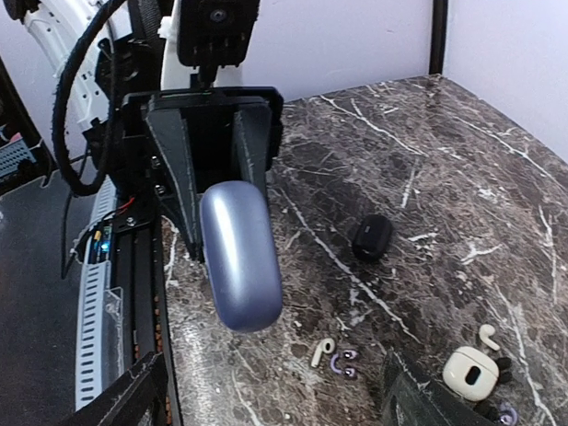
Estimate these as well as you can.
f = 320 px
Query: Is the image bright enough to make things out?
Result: Yes, the scene is lit well enough to make out the main objects, though fine detail is a little soft.
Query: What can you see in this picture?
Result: A robot gripper holds a shiny bluish-purple rounded case above a dark marble-patterned surface, where a black case, a white case and some small earbuds lie.
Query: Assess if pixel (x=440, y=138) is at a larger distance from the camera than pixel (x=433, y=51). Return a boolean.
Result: False
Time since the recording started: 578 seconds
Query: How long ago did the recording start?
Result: 578 seconds ago
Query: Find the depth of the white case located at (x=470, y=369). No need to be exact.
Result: About 0.23 meters
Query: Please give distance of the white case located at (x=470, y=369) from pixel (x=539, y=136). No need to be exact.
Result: About 0.54 meters
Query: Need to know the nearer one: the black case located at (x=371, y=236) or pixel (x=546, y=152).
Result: The black case located at (x=371, y=236)
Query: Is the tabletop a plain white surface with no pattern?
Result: No, it is dark brownish-grey with white marble-like veins.
